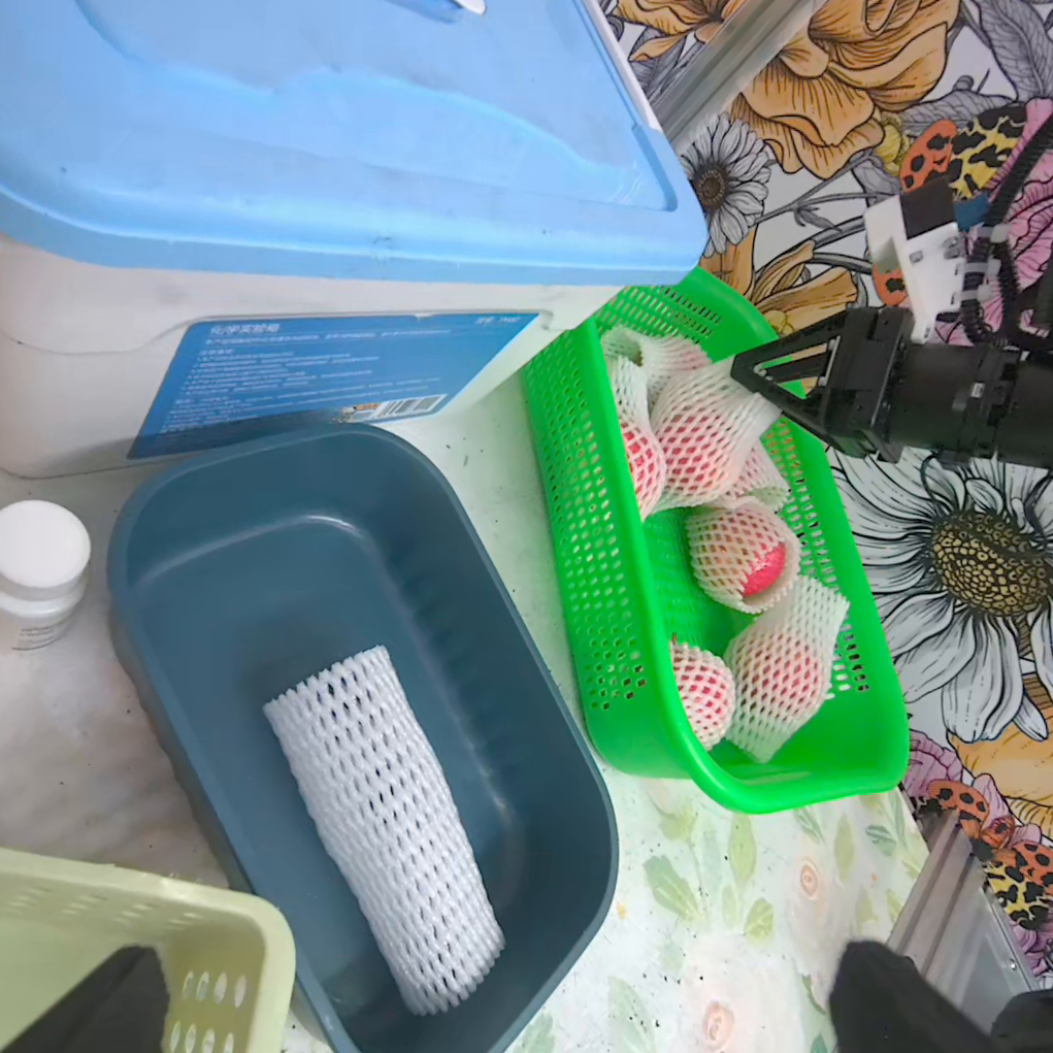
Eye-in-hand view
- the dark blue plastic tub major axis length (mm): 244
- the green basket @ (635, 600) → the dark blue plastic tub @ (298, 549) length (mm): 178
